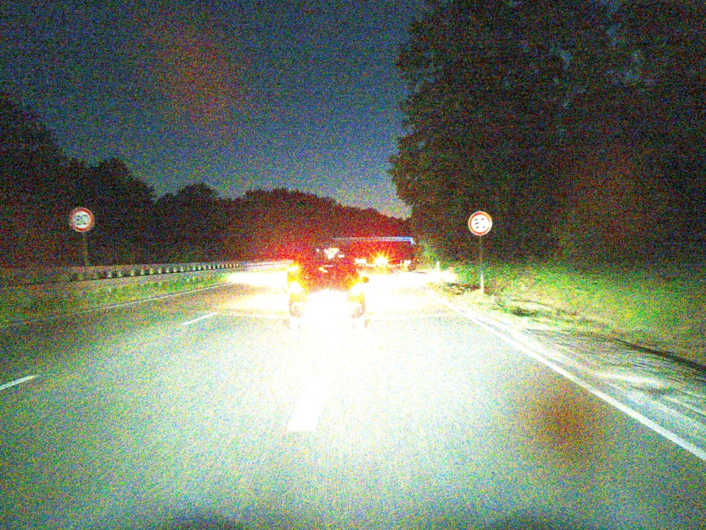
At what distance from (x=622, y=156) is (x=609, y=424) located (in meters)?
31.8

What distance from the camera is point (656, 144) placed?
115 ft

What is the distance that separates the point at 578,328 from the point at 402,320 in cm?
469

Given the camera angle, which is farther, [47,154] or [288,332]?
[47,154]

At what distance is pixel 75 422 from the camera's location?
7.42 m

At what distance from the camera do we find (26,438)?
22.0ft

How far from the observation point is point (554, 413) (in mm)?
7919

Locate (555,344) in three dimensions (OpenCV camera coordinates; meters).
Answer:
(3.59, 1.33, 13.77)

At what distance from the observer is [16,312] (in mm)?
19038

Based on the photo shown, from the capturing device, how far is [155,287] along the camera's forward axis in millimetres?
31408

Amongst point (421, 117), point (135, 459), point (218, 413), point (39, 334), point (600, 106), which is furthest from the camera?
point (421, 117)

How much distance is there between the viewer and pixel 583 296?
22242 mm

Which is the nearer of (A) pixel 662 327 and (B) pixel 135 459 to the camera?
(B) pixel 135 459

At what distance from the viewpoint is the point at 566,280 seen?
85.0ft

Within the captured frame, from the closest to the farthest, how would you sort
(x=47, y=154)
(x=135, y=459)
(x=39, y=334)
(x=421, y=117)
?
(x=135, y=459) → (x=39, y=334) → (x=421, y=117) → (x=47, y=154)

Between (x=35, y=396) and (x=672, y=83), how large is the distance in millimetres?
23391

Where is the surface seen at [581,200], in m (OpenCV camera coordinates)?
(9.94, -2.69, 33.84)

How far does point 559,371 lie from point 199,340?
686 centimetres

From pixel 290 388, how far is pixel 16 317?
462 inches

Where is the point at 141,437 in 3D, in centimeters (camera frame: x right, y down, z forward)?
(-183, 142, 677)

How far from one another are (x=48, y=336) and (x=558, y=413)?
1063 centimetres

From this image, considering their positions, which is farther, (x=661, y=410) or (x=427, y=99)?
(x=427, y=99)

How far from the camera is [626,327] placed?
17873mm
